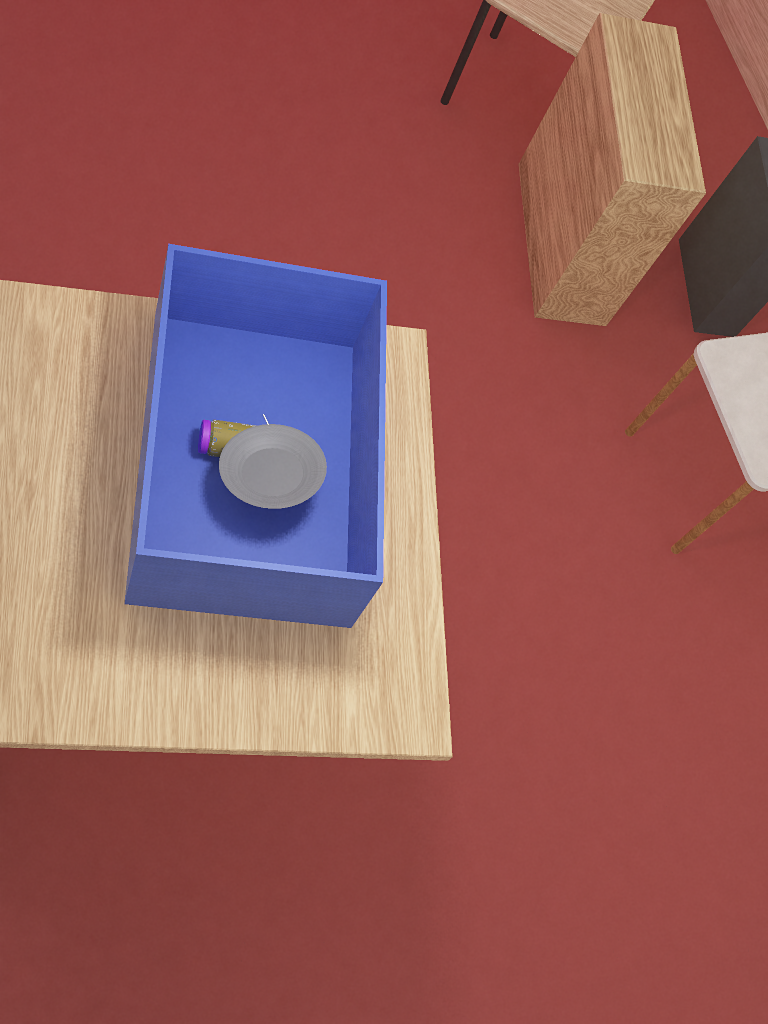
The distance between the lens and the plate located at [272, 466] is 230 cm.
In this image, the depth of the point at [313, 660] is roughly 225 cm.
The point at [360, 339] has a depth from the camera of 248 cm.
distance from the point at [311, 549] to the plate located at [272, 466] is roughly 17 cm
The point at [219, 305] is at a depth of 242 cm.
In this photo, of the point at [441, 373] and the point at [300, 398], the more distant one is the point at [441, 373].
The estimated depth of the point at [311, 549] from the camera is 234 cm.
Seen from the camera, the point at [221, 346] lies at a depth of 247 cm.
